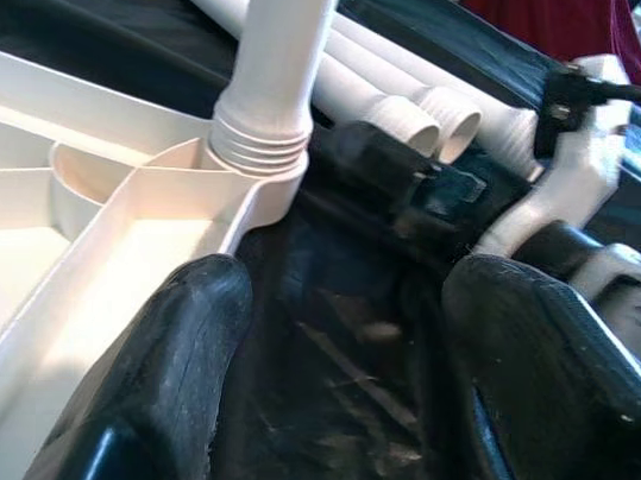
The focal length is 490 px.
- Does the point at x=322, y=446 or the point at x=425, y=352 sit farther from the camera? Use a full sentence.
- Of the point at x=322, y=446 and the point at x=425, y=352, the one farther from the camera is the point at x=425, y=352.
- Distance of the point at x=379, y=174 from the lens (millimetres)? Use a full sentence.
- From the viewpoint of this photo, the point at x=379, y=174 is 249 mm away.
- Does the point at x=433, y=112 or the point at x=200, y=411 sit farther from the camera? Use a full sentence.
- For the point at x=433, y=112 versus the point at x=200, y=411, the deeper object is the point at x=433, y=112.
